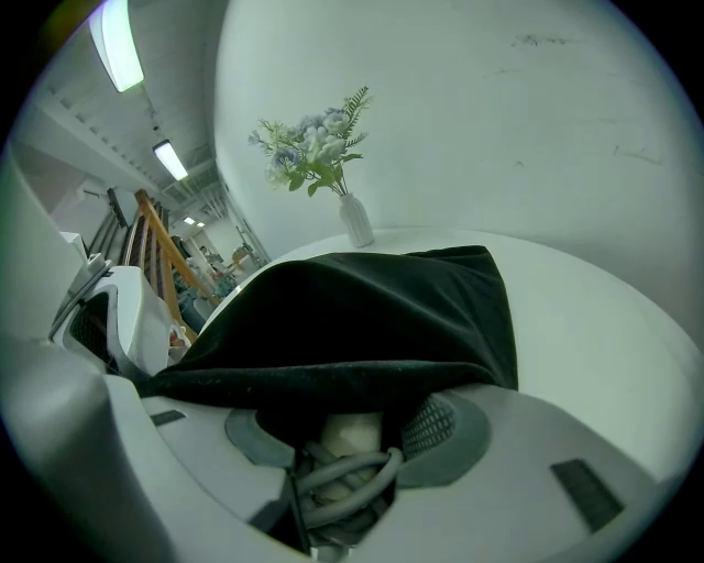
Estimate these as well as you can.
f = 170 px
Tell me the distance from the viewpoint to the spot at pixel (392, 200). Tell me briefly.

39.2 centimeters, roughly.

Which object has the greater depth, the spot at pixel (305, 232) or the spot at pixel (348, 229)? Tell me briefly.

The spot at pixel (305, 232) lies farther out.

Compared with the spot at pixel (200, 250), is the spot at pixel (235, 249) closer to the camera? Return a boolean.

false

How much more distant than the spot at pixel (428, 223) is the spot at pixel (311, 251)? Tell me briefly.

Around 18.0 centimeters deeper.

